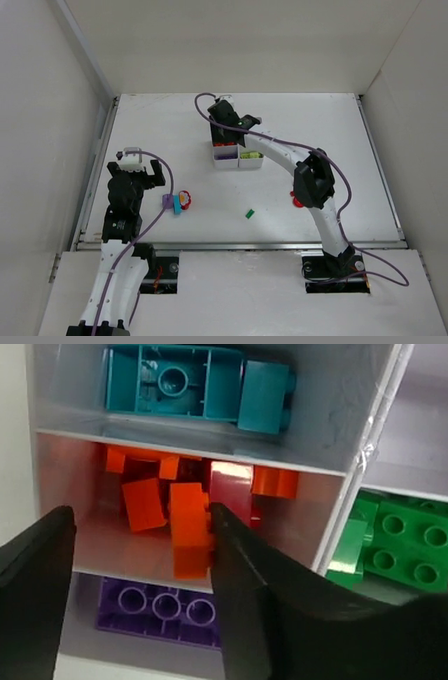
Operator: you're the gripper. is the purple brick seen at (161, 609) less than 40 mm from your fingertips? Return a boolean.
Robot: False
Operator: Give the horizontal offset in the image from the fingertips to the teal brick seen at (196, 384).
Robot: 23 mm right
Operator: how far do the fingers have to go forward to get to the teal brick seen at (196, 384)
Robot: 75 mm
